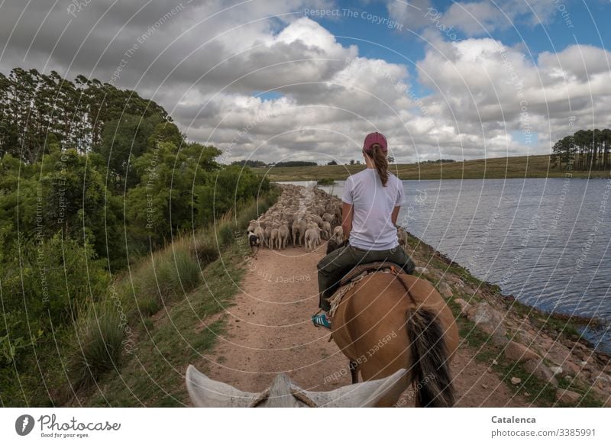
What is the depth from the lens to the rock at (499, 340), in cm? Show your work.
Edges: (490, 337), (509, 341)
True span parallel to the image plane ≈ 36.6 cm
Apparent span = √((509 − 490)² + (341 − 337)²) = 19 px
Focal length ≈ 360 px
Distance from the camera = focal length × true span / apparent span = 360 × 36.6 / 19 = 693.5 cm
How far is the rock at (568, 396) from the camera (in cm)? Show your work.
Edges: (555, 393), (580, 400)
True span parallel to the image plane ≈ 35.8 cm
Apparent span = √((580 − 555)² + (400 − 393)²) = 26 px
Distance from the camera = focal length × true span / apparent span = 360 × 35.8 / 26 = 495.7 cm
